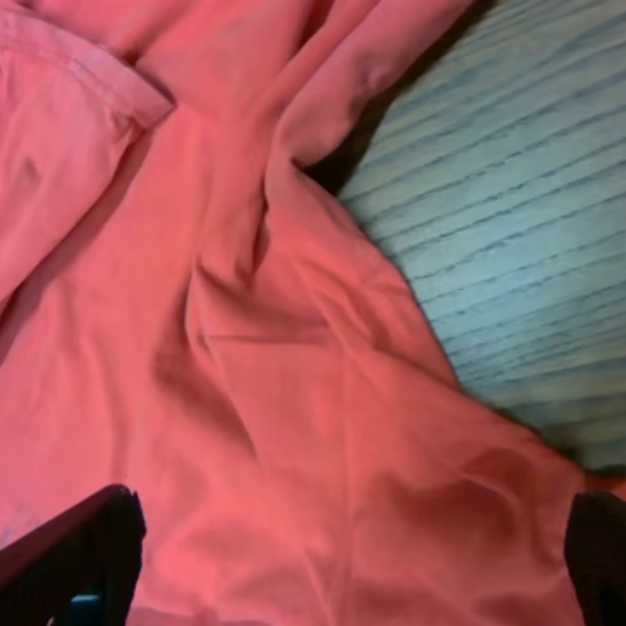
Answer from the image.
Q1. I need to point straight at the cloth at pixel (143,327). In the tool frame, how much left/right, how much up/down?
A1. left 9.8 cm, then down 4.4 cm

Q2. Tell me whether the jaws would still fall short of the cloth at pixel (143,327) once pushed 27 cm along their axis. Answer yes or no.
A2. no

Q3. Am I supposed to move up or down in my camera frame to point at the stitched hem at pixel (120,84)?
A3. up

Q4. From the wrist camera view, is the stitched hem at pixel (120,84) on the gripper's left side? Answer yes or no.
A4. yes

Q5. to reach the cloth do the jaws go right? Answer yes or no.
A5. no

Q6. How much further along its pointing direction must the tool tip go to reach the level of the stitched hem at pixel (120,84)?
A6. 19.9 cm

